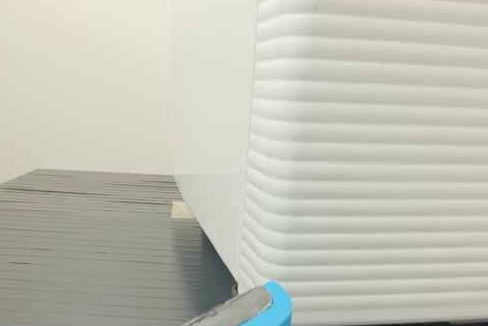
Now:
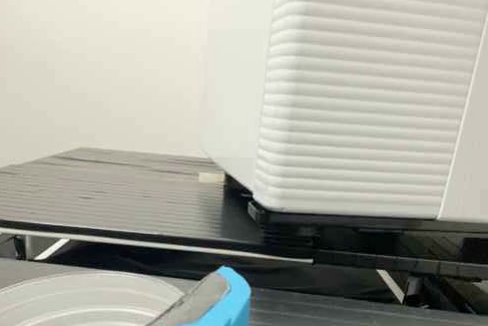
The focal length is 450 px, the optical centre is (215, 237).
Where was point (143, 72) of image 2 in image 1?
[99, 83]
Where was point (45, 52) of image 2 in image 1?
out of view
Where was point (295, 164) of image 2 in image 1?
[303, 265]
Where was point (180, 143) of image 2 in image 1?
[147, 160]
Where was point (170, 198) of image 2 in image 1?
[133, 251]
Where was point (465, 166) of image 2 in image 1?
out of view
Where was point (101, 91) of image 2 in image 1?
[53, 106]
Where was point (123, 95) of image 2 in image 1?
[78, 109]
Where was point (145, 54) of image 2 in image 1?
[100, 62]
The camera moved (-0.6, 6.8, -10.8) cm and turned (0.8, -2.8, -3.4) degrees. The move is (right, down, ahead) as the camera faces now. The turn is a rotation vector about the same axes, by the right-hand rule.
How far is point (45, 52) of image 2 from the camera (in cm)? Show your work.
Match in image 1: out of view, so can't triangulate
Depth by eye ≈ 108.1 cm
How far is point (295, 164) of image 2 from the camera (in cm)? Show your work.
Match in image 1: (303, 265)
Lens distortion: small
Without the rotation = (303, 265) rotated by (-0.8, 2.8, 3.4) degrees = (324, 278)
Parallax in y = 278 − 164 = 114 px
Pixels from centre = 278 − 237 = 41 px
Depth = (focal length × move down − pixels from centre × move ahead) ÷ parallax = (450 × 6.8 − 41 × (-10.8)) ÷ 114 = (3060 − (-442.8)) ÷ 114 = 3502.8 ÷ 114 = 30.7 cm
